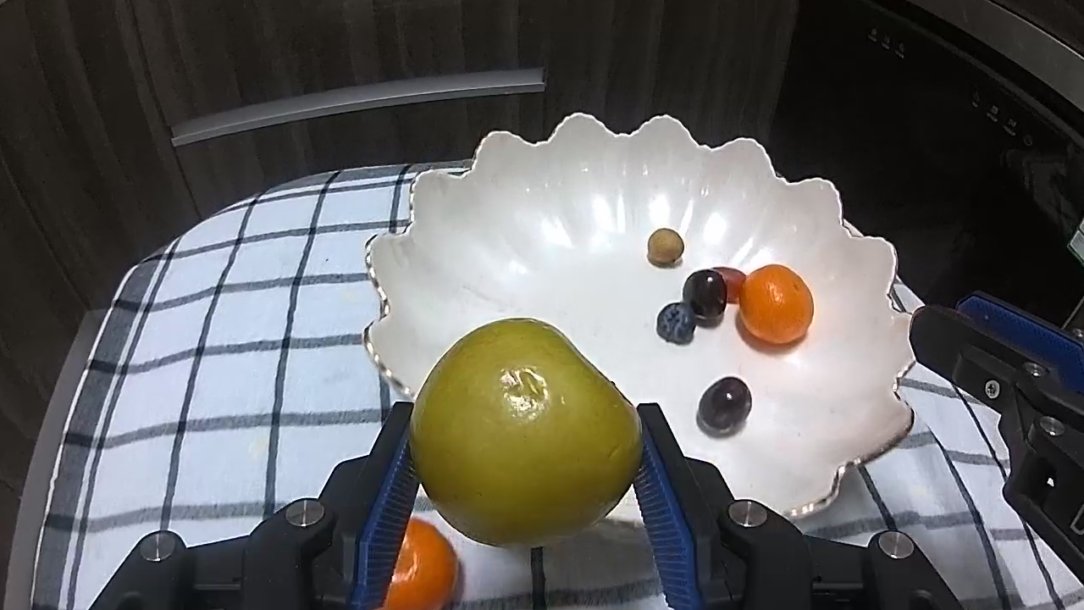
Input: Would moving the green fruit at pixel (523, 441) a bit to the right, as the camera sees it, bring it sideways closer to the orange at pixel (777, 300)?
Output: Yes.
Input: If someone behind the camera can't find the green fruit at pixel (523, 441), should I say check to the right or left of the orange at pixel (777, 300)?
Output: Left.
